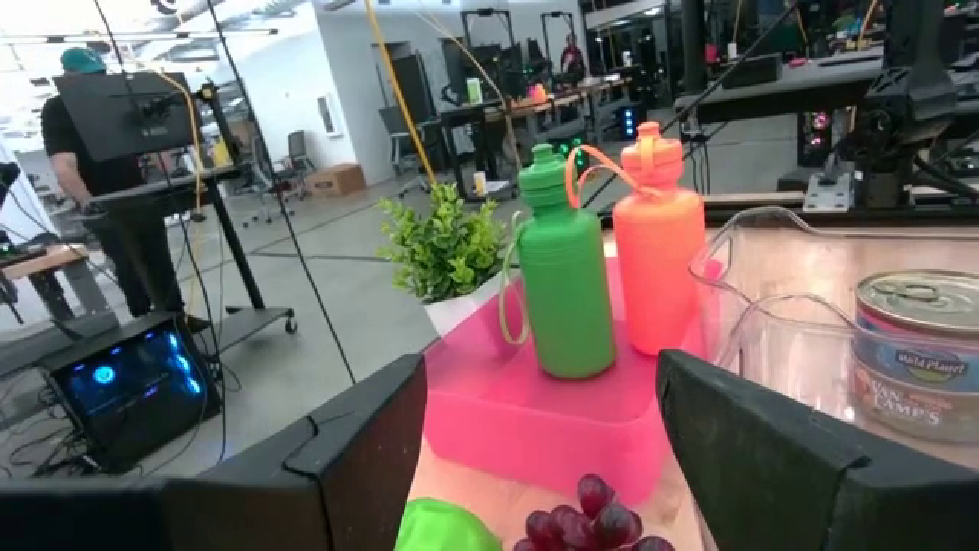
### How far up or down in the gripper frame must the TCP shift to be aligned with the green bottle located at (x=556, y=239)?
Down 4.5 cm.

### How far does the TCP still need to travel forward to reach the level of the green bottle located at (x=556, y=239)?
27.2 cm.

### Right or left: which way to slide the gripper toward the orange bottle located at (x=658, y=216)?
Right.

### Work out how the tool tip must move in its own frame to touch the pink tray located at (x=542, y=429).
Right 1.8 cm, then down 12.9 cm, then forward 15.1 cm.

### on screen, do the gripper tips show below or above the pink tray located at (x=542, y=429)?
Above.

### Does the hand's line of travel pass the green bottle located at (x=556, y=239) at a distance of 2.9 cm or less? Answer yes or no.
No.

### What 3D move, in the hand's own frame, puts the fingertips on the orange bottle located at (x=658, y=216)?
Right 11.7 cm, then down 2.9 cm, then forward 28.2 cm.

